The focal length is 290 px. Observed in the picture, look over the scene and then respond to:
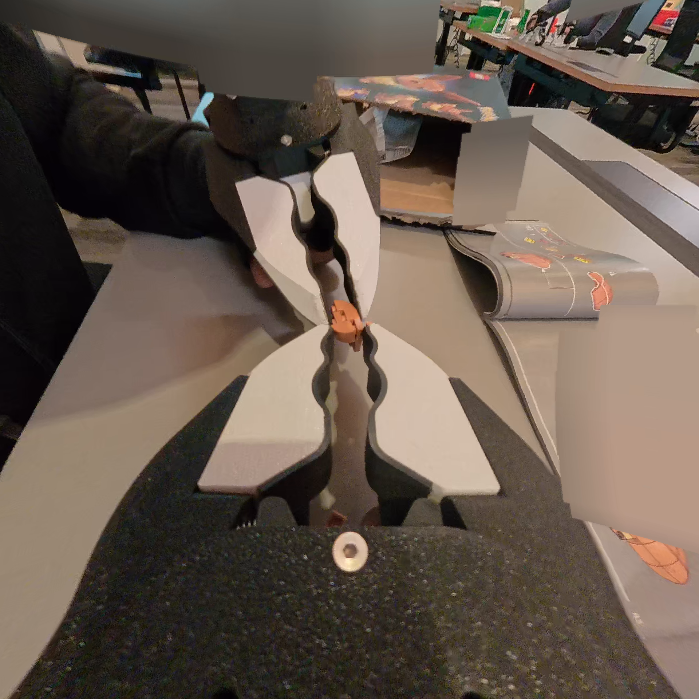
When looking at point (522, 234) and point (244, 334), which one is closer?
point (244, 334)

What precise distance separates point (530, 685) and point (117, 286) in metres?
0.31

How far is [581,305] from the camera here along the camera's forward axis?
0.23 m

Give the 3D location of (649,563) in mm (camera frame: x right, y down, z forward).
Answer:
(151, 108, 147)

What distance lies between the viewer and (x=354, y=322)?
144mm

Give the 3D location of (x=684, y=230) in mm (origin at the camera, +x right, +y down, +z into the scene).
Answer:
(411, -145, 359)

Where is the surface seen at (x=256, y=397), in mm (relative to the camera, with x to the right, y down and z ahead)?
(-27, 14, 86)

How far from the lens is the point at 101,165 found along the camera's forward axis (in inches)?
9.76

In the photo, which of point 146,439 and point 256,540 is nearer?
point 256,540

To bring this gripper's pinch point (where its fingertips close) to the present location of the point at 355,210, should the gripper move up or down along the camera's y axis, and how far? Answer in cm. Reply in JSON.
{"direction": "up", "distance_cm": 6.4}

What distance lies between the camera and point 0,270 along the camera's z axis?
0.553 feet

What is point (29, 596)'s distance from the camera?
126 mm

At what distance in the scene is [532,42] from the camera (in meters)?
2.22

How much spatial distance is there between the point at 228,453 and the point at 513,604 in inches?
2.40

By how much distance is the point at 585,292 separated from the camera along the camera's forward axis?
22.4 centimetres

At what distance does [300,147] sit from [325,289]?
0.362 feet

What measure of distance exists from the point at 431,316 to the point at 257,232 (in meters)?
0.15

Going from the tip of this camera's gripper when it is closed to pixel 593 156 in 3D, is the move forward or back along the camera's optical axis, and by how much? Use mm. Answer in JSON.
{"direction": "forward", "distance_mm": 350}

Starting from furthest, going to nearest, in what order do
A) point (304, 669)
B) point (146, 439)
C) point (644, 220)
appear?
point (644, 220) → point (146, 439) → point (304, 669)

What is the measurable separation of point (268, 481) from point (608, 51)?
3649 mm

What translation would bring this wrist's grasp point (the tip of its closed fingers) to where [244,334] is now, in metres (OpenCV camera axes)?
(-0.078, -0.002, 0.076)

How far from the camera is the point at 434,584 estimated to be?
46mm

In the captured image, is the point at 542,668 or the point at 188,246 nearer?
the point at 542,668

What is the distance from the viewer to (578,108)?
2.82m

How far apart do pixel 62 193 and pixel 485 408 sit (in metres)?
0.39

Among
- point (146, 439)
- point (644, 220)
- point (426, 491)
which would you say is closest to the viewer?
point (426, 491)

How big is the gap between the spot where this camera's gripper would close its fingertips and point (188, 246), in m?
0.22
